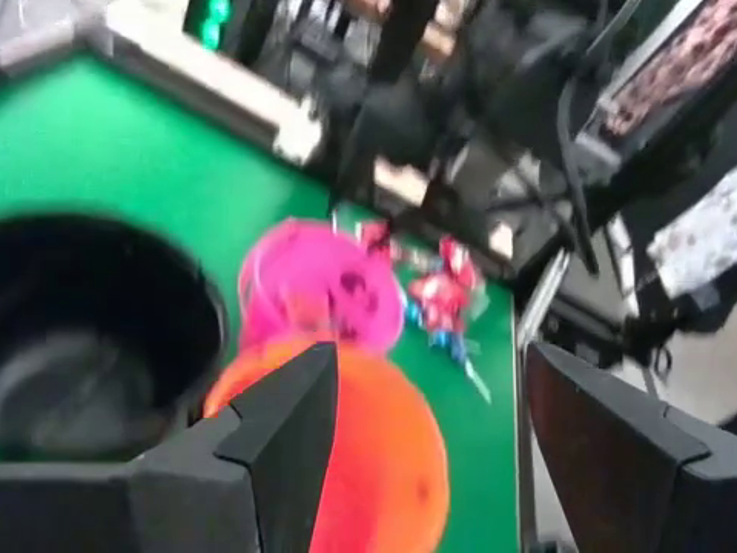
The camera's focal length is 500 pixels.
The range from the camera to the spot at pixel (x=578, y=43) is 328 mm.
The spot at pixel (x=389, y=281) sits 508 mm from the camera.
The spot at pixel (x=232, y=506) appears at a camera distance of 53 mm.
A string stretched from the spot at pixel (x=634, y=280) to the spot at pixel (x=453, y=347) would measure 2805 mm.
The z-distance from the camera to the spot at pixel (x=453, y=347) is 637 mm.
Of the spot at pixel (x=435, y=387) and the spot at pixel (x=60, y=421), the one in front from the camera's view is the spot at pixel (x=60, y=421).
